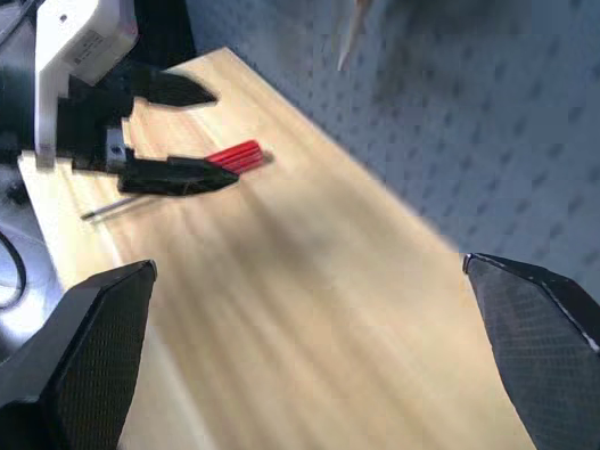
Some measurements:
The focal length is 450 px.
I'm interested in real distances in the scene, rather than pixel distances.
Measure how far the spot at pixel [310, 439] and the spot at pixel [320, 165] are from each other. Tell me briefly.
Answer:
Somewhere around 9.6in.
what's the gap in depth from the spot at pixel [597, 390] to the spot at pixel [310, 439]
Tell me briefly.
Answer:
Approximately 8.4in.
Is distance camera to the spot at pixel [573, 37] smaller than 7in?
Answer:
Nope
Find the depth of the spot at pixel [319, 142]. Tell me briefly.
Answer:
Close to 17.8in.
